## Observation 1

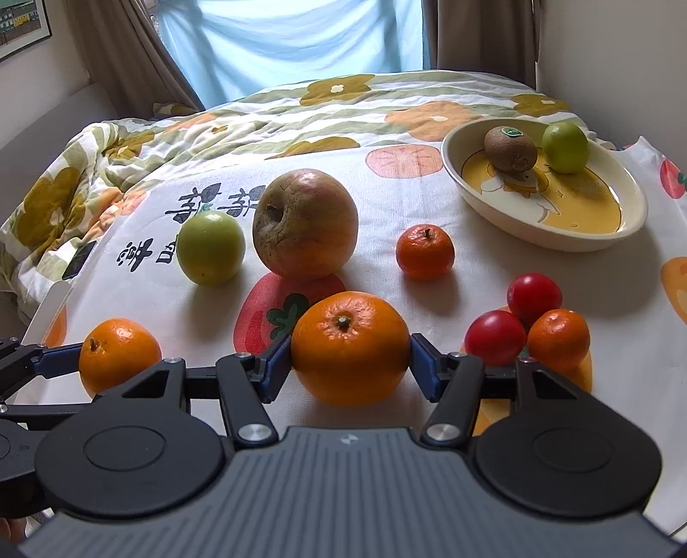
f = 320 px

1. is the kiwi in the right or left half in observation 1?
Right.
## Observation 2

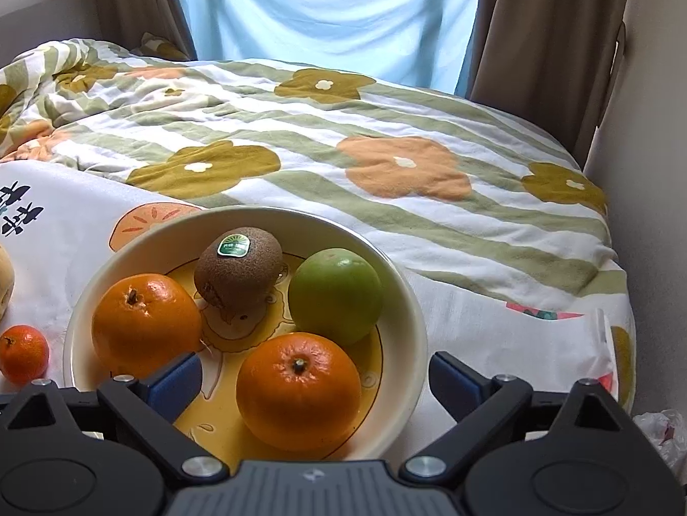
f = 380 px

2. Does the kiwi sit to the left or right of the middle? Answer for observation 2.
Left.
